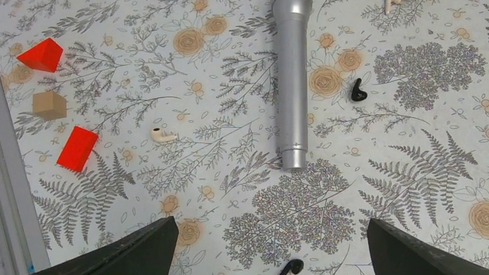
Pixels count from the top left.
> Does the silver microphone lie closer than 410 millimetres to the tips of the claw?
yes
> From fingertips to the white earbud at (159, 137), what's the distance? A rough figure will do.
around 280 millimetres
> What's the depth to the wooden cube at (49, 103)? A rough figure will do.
around 387 millimetres
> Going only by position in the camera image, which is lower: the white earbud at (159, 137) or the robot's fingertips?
the robot's fingertips
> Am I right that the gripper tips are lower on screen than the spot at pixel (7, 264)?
no
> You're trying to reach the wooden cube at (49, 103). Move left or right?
left
